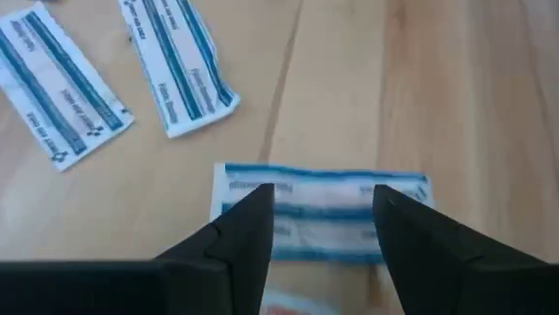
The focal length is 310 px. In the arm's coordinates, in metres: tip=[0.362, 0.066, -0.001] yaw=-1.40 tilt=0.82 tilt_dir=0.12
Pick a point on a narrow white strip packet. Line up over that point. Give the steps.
Narrow white strip packet: pixel (73, 112)
Where the gripper would land: (322, 204)
Gap right in the picture ≈ -0.102 m
Gap up in the picture ≈ 0.037 m
Picture right, in the arm's axes = (cos(yaw), sin(yaw)) = (cos(-1.40), sin(-1.40)) = (0.170, -0.985)
Picture up, in the arm's axes = (-sin(yaw), cos(yaw)) = (0.985, 0.170)
Move = gap right × picture right + gap up × picture up = -0.102 × (0.170, -0.985) + 0.037 × (0.985, 0.170) = (0.019, 0.107) m
Target = tip + move = (0.362, 0.066) + (0.019, 0.107) = (0.381, 0.173) m
Length of the move = √(0.019² + 0.107²) = 0.109 m
Lined up already (within 0.02 m)? 0.109 ≥ 0.02, so no
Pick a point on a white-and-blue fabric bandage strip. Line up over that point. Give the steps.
White-and-blue fabric bandage strip: pixel (325, 228)
Where the gripper would land: (322, 204)
Gap right in the picture ≈ 0.001 m
Gap up in the picture ≈ -0.008 m
Picture right, in the arm's axes = (cos(yaw), sin(yaw)) = (cos(-1.40), sin(-1.40)) = (0.170, -0.985)
Picture up, in the arm's axes = (-sin(yaw), cos(yaw)) = (0.985, 0.170)
Move = gap right × picture right + gap up × picture up = 0.001 × (0.170, -0.985) + (-0.008) × (0.985, 0.170) = (-0.008, -0.002) m
Target = tip + move = (0.362, 0.066) + (-0.008, -0.002) = (0.354, 0.064) m
Length of the move = √((-0.008)² + (-0.002)²) = 0.008 m
Lined up already (within 0.02 m)? 0.008 < 0.02, so yes
